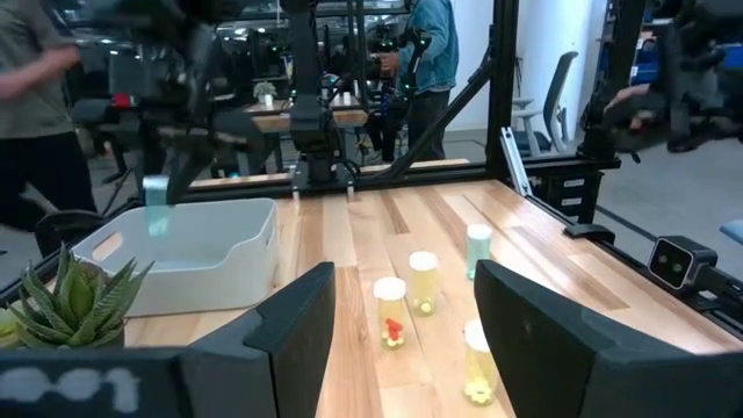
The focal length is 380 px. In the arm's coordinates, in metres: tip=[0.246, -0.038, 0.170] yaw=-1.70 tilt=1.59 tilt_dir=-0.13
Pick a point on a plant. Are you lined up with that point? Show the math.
Plant: at (71, 304)
Where the gripper would land if lowered vertically: below the picture
Offset right in the picture ≈ -0.241 m
Offset up in the picture ≈ 0.141 m
Picture right, in the arm's axes = (cos(yaw), sin(yaw)) = (cos(-1.70), sin(-1.70)) = (-0.129, -0.992)
Picture up, in the arm's axes = (-sin(yaw), cos(yaw)) = (0.992, -0.129)
Move = offset right × picture right + offset up × picture up = -0.241 × (-0.129, -0.992) + 0.141 × (0.992, -0.129) = (0.171, 0.221) m
Goal = tip + move = (0.246, -0.038) + (0.171, 0.221) = (0.417, 0.183) m
Length of the move = √(0.171² + 0.221²) = 0.279 m
Lined up (within 0.02 m)? 0.279 ≥ 0.02, so no
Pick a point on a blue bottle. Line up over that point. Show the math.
Blue bottle: at (156, 191)
Where the gripper would land if lowered vertically: below the picture
Offset right in the picture ≈ -0.239 m
Offset up in the picture ≈ 0.272 m
Picture right, in the arm's axes = (cos(yaw), sin(yaw)) = (cos(-1.70), sin(-1.70)) = (-0.129, -0.992)
Picture up, in the arm's axes = (-sin(yaw), cos(yaw)) = (0.992, -0.129)
Move = offset right × picture right + offset up × picture up = -0.239 × (-0.129, -0.992) + 0.272 × (0.992, -0.129) = (0.301, 0.202) m
Goal = tip + move = (0.246, -0.038) + (0.301, 0.202) = (0.547, 0.164) m
Length of the move = √(0.301² + 0.202²) = 0.362 m
Lined up before the move (within 0.02 m)? 0.362 ≥ 0.02, so no
